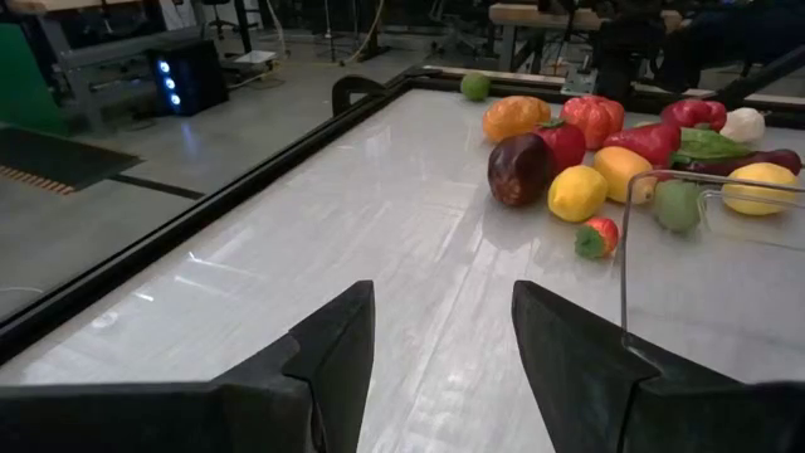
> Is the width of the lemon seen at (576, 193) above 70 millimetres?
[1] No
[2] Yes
1
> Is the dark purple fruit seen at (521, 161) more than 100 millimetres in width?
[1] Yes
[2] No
2
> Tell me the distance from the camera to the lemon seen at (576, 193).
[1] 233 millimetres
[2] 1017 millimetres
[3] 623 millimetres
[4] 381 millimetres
4
